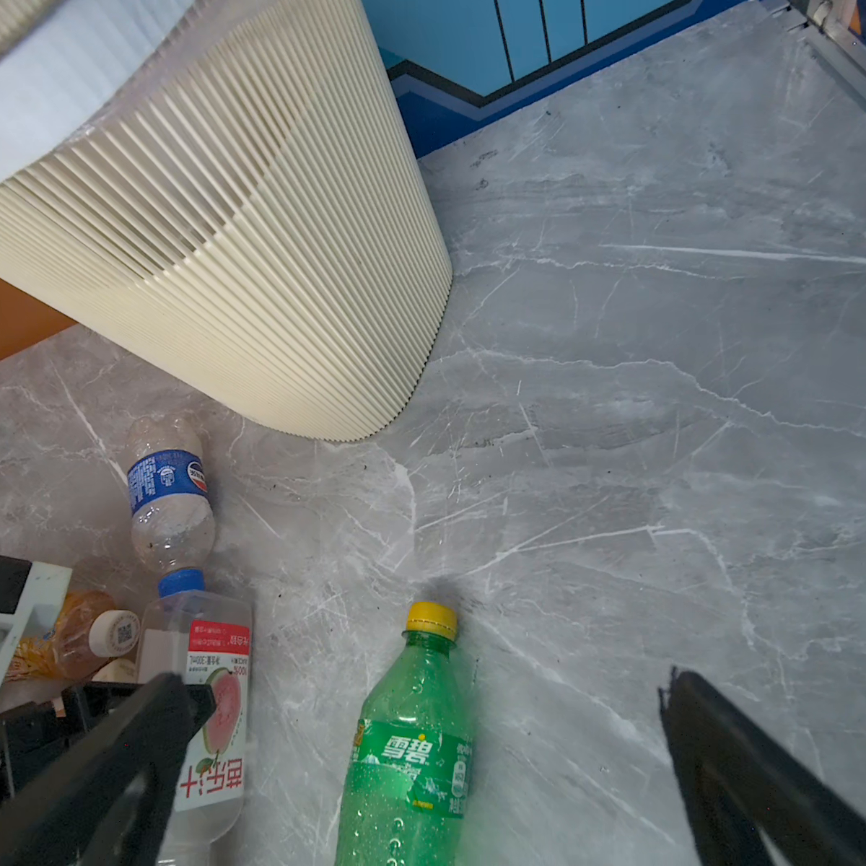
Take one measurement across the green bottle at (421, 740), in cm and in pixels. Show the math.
True span ≈ 5.8 cm
Opposite edges: (357, 729), (471, 749)
Span in pixels = √((471 - 357)² + (749 - 729)²) = 116 px
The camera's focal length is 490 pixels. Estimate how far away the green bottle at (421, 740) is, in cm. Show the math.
Distance from the camera = focal length × true span / span in pixels = 490 × 5.8 / 116 = 24.5 cm
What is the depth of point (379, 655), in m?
0.31
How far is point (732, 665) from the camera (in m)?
0.24
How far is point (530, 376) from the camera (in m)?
0.35
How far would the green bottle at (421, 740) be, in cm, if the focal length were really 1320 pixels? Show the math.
Distance from the camera = focal length × true span / span in pixels = 1320 × 5.8 / 116 = 66.0 cm
